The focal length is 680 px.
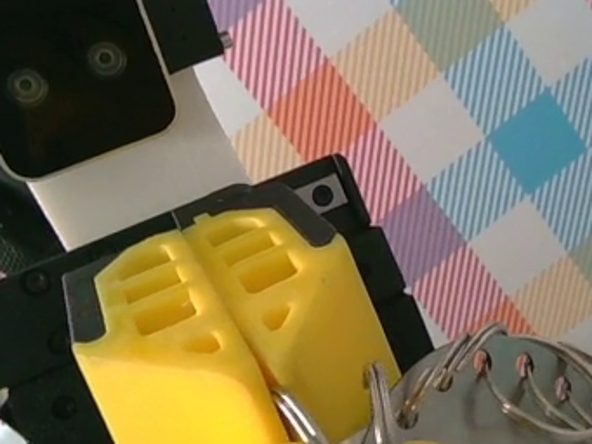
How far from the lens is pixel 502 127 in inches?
29.37

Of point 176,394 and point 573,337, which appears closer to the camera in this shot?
point 176,394

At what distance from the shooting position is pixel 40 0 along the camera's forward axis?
15.4cm

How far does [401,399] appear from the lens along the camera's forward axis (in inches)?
4.66

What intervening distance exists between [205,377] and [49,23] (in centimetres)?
9.7

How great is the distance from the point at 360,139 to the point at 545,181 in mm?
221

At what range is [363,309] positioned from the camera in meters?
0.123

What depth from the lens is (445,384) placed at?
0.402ft

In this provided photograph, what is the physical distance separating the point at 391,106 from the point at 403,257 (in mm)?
173

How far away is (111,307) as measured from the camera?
0.126 m

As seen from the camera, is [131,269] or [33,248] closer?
[131,269]

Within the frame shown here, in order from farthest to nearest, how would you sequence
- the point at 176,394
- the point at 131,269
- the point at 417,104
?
the point at 417,104 > the point at 131,269 > the point at 176,394

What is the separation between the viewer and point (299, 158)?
746 mm

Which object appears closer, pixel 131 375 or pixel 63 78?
pixel 131 375

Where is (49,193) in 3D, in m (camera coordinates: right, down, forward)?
(-0.060, -0.007, 0.170)

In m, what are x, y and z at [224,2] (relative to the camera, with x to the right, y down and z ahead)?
(-0.072, -0.225, 0.705)

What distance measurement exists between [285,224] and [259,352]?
43mm

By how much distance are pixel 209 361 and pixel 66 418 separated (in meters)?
0.085

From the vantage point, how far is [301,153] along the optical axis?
744mm

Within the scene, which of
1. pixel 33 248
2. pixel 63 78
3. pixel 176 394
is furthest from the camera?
pixel 33 248

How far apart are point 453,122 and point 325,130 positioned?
0.468 ft

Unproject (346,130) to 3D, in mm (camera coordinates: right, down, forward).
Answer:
(56, -99, 740)

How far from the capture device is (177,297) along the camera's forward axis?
0.123 m
